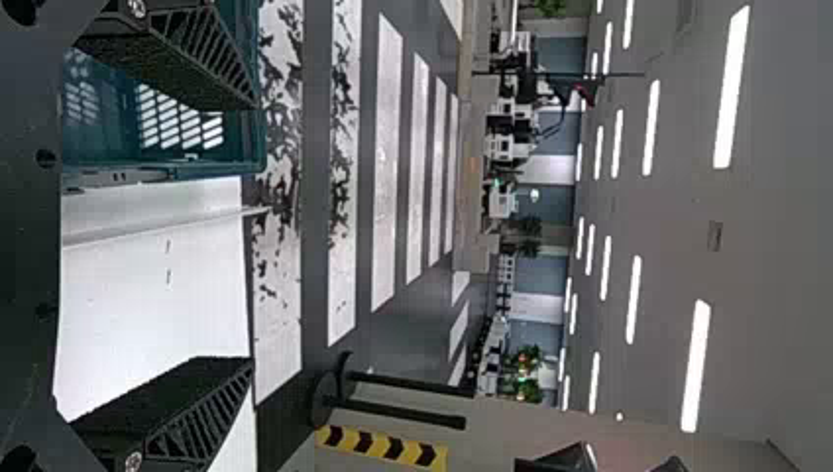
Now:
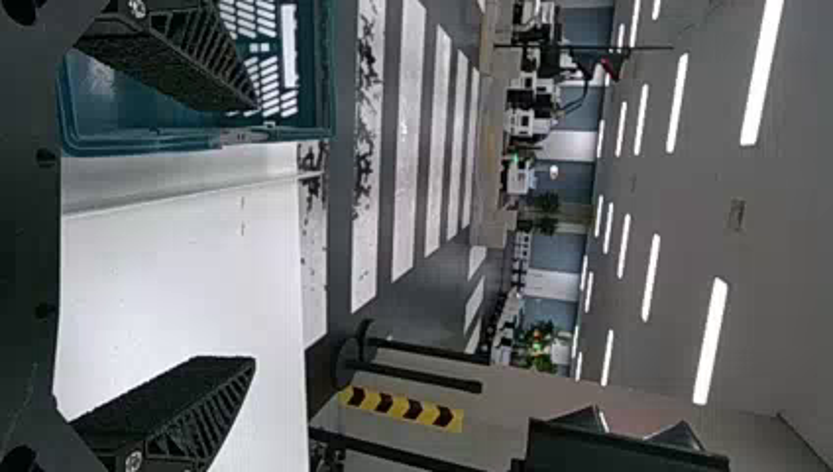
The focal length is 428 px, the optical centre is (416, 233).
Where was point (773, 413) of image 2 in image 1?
[763, 440]
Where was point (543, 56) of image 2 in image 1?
[520, 82]
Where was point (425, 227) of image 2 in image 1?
[406, 253]
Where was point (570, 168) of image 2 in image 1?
[550, 191]
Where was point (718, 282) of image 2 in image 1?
[700, 304]
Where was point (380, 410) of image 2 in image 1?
[358, 449]
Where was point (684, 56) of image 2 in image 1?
[656, 82]
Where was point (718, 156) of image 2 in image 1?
[693, 179]
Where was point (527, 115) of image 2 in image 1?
[507, 140]
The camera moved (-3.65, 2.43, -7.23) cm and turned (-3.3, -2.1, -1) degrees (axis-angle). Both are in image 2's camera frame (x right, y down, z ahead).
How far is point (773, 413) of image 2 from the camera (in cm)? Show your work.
Match in image 1: (763, 440)
Lens distortion: small
Without the rotation = (763, 440) rotated by (3.3, 2.1, 1) degrees = (777, 422)
Parallax in y = 422 − 413 = 9 px, too small to triangulate
Estimated depth ≈ 273.0 cm
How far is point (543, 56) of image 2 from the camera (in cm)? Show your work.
Match in image 1: (520, 82)
Lens distortion: small
Without the rotation = (520, 82) rotated by (3.3, 2.1, 1) degrees = (542, 54)
Parallax in y = 54 − 56 = -2 px, too small to triangulate
Estimated depth ≈ 911.5 cm
